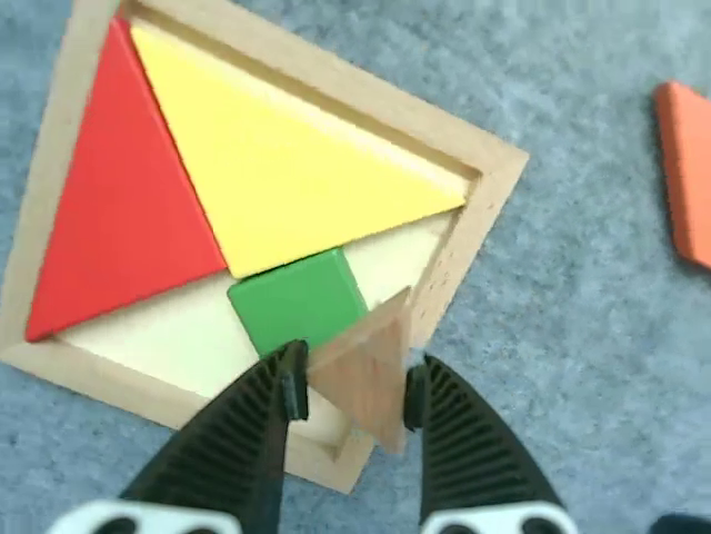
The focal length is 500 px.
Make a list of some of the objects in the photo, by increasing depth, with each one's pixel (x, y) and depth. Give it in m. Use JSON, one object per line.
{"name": "orange block", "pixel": [683, 115], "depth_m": 0.128}
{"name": "yellow triangle block", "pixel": [278, 178], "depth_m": 0.135}
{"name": "wooden puzzle tray", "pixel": [209, 185], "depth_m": 0.136}
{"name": "red triangle block", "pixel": [131, 226], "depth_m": 0.140}
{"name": "green square block", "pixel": [313, 299], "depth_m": 0.144}

